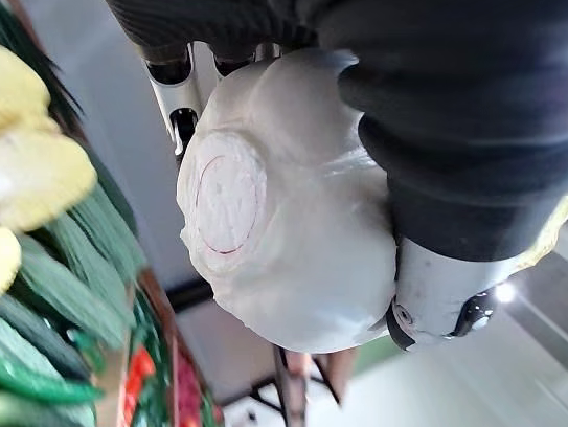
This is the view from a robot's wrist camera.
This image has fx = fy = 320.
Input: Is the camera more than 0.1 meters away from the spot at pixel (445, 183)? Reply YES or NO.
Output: NO
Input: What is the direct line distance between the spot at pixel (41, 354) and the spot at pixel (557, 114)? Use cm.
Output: 59.8
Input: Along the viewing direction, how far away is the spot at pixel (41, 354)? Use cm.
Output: 44.4
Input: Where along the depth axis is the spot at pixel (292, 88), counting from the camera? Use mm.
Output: 108
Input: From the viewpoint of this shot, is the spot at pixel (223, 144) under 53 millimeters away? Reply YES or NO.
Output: NO
